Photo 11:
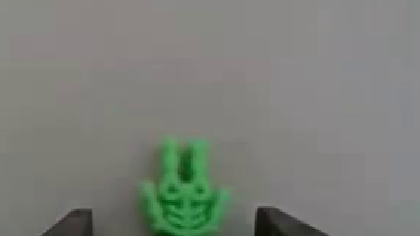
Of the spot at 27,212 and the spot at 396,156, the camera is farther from the spot at 396,156.
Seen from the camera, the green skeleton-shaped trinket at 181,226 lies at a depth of 11 cm.
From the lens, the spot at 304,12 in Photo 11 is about 14 cm away.
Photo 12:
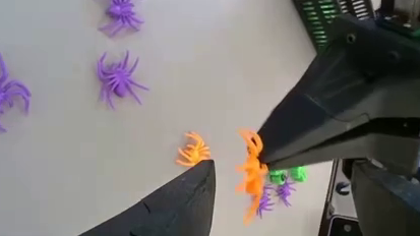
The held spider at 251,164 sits 14 cm from the camera.
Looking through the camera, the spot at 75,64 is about 18 cm away.
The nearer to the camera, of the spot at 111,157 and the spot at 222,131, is the spot at 111,157.
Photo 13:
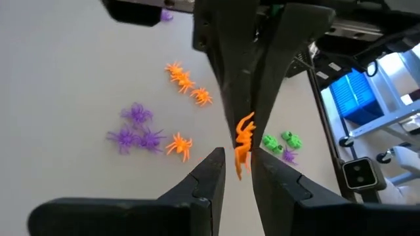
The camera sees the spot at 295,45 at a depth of 11 cm.
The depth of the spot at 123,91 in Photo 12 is 20 cm.
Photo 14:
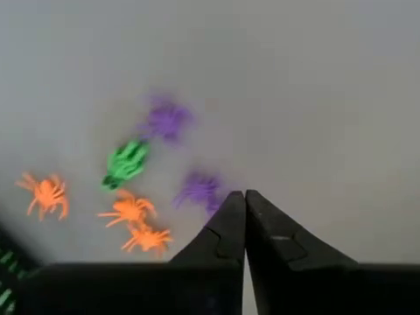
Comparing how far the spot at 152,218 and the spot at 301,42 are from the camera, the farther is the spot at 152,218.
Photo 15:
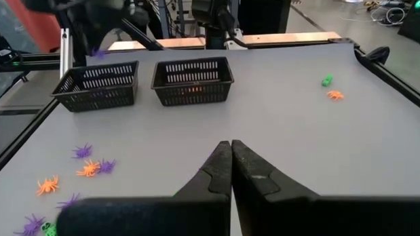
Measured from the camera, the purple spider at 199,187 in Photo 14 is 17 cm away.
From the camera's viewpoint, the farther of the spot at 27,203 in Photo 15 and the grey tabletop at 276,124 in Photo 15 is the grey tabletop at 276,124 in Photo 15.
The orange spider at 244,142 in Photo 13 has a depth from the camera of 11 cm.
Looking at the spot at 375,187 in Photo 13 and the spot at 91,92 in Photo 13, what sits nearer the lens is the spot at 91,92 in Photo 13.
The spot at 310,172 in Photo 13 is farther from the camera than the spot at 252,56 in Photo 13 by 22 cm.
